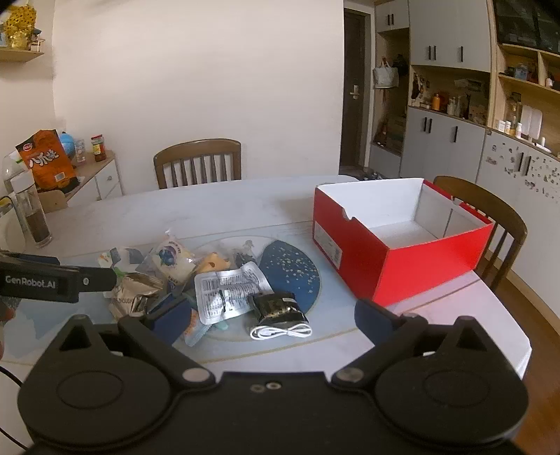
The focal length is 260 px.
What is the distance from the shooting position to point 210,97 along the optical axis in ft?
3.792

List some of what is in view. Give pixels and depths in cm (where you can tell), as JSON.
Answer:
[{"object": "small dark block", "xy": [278, 306], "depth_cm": 32.2}, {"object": "red box", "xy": [395, 258], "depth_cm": 29.3}, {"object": "coiled white cable", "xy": [280, 330]}, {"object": "table", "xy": [244, 203], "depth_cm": 64.2}]

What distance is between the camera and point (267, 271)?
426mm

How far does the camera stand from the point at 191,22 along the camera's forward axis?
90.9cm

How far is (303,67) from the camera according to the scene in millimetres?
1168

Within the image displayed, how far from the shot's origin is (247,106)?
4.031 feet

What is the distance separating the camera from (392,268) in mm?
301

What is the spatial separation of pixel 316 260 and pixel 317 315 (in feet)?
0.418

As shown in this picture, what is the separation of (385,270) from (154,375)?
29.7 cm

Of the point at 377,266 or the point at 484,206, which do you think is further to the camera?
the point at 484,206

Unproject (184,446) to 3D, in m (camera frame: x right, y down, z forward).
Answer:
(-0.016, 0.037, 0.034)

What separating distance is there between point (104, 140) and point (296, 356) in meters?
1.409

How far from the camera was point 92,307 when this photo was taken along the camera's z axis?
0.339 m

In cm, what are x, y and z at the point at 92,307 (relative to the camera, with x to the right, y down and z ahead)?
(-29.2, 11.1, 33.9)

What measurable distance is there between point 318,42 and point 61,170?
1352 mm

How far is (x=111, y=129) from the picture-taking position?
1.092 meters

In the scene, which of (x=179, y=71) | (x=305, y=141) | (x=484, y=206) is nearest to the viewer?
(x=484, y=206)

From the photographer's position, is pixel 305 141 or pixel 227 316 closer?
pixel 227 316
